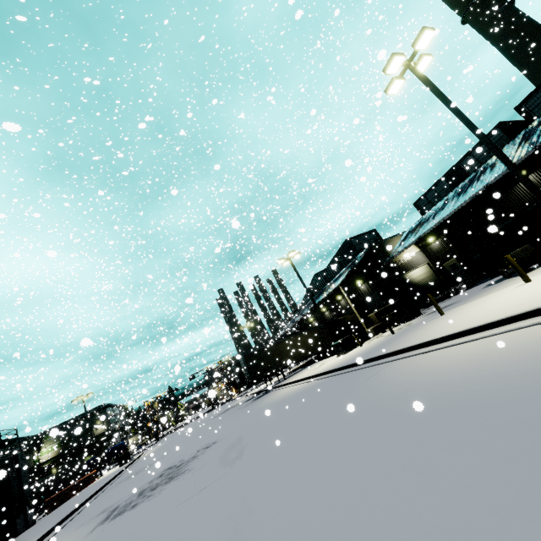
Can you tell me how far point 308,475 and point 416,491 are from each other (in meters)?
2.36

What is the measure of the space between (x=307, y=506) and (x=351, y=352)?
1676 centimetres

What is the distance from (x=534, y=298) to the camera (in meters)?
7.30

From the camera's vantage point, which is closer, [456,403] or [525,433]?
[525,433]

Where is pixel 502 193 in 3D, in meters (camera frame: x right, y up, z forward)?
(19.19, 6.40, 22.38)

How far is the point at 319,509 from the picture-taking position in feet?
12.0

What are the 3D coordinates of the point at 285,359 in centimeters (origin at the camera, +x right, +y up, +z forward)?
(160, -966, 2931)

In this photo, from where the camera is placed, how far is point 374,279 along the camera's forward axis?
29.8 metres

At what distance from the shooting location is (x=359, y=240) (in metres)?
33.0

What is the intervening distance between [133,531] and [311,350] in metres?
25.0

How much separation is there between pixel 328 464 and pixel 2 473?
273 inches

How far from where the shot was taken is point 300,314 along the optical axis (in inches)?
1560

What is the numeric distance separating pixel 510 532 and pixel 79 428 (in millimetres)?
7021

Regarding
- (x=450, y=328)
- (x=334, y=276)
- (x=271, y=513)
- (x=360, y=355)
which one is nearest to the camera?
(x=271, y=513)

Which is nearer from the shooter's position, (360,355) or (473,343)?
(473,343)

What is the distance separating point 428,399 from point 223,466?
6723 millimetres

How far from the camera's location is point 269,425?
11023 mm

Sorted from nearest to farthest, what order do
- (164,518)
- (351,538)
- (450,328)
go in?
(351,538) → (164,518) → (450,328)

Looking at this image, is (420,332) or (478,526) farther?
(420,332)

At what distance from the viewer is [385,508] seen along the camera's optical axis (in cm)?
300

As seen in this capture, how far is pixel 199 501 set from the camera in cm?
650

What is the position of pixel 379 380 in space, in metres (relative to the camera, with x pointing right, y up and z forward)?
(3.50, -3.56, 8.72)

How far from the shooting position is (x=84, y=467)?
7.64 metres
